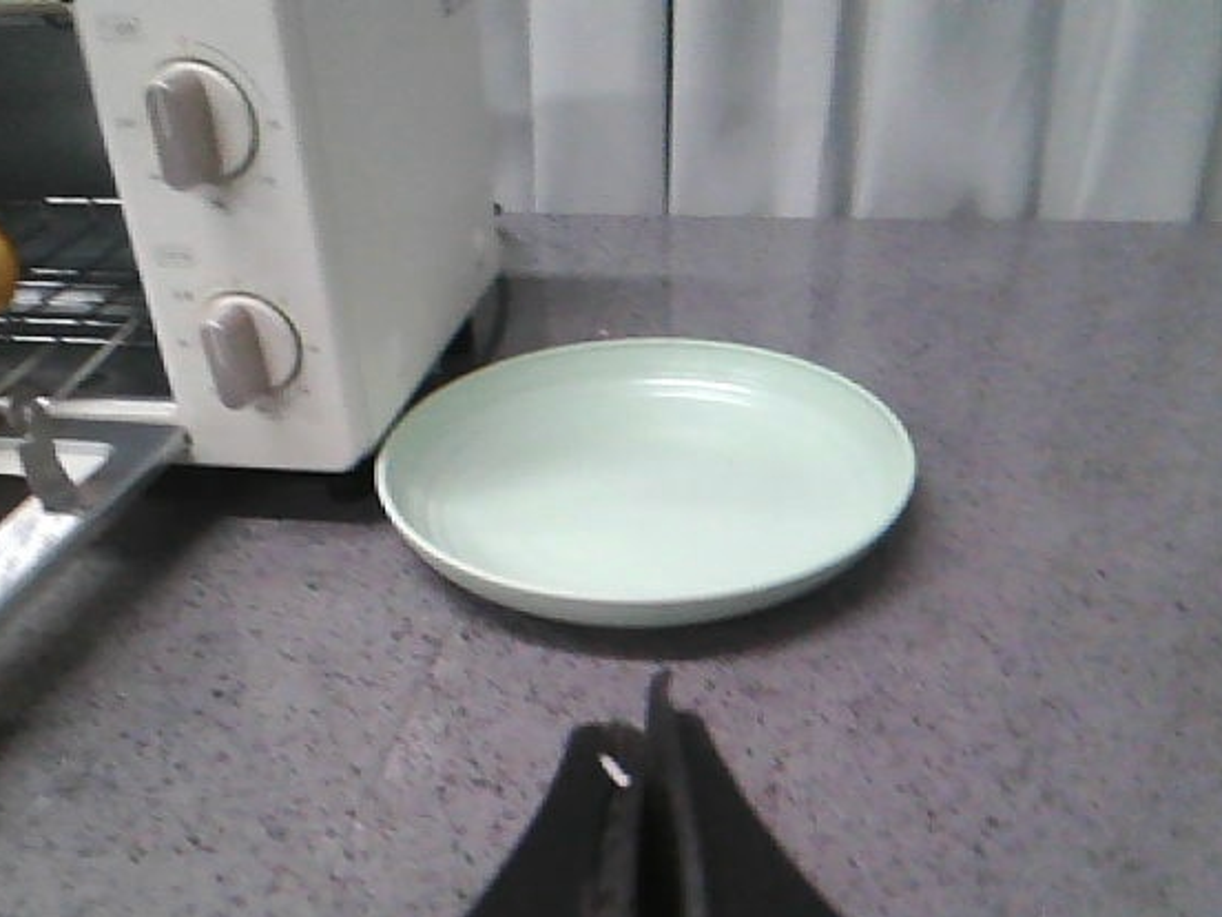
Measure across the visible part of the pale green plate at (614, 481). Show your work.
Physical size: about 18.6 cm
Opposite edges: (377, 482), (913, 482)
Size in the image = 913 - 377 = 536 px
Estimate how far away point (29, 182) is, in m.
0.61
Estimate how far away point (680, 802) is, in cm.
9.2
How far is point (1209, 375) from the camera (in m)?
0.50
